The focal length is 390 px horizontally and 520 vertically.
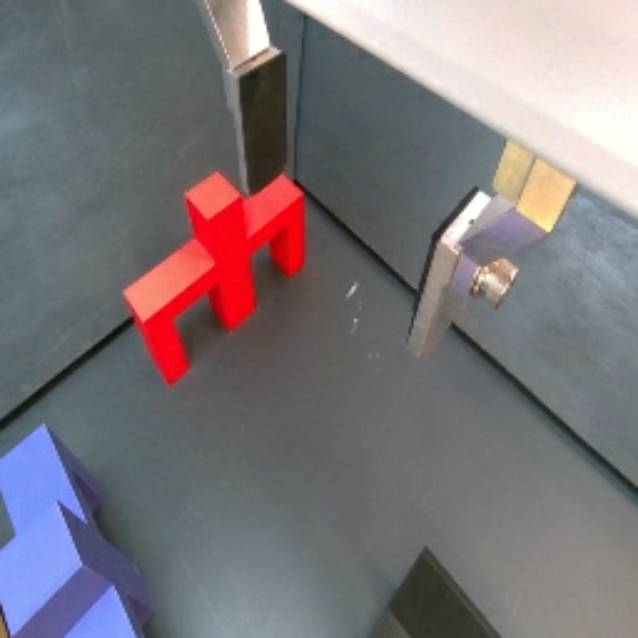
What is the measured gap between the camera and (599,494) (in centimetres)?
28.9

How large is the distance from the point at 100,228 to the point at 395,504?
0.295 meters

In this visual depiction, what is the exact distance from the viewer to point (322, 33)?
41.4 centimetres

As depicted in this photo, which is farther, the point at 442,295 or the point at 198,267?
the point at 198,267

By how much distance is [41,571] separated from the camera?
169mm

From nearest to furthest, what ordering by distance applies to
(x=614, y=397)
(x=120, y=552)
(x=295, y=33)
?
1. (x=120, y=552)
2. (x=614, y=397)
3. (x=295, y=33)

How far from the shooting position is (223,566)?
26.4 cm

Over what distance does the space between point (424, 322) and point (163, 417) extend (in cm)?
24.7

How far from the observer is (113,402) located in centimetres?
32.0

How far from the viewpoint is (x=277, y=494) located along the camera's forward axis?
287mm

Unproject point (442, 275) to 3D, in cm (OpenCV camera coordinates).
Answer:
(4.0, -1.1, 11.9)

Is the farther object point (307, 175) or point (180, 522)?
point (307, 175)

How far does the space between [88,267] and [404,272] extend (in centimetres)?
28.3

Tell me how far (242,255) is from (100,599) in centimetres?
19.8

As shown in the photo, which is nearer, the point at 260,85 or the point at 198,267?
the point at 260,85

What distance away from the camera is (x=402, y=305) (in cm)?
37.0

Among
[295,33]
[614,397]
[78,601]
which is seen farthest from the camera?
[295,33]

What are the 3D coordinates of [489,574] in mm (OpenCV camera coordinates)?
(121, 129, 263)

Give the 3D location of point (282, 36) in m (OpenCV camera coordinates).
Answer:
(-0.031, -0.232, 0.420)

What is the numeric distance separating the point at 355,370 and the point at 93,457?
0.703 ft

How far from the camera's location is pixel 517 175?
3.86 inches

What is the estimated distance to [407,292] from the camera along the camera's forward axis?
1.237 ft

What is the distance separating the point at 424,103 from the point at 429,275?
26.7 cm
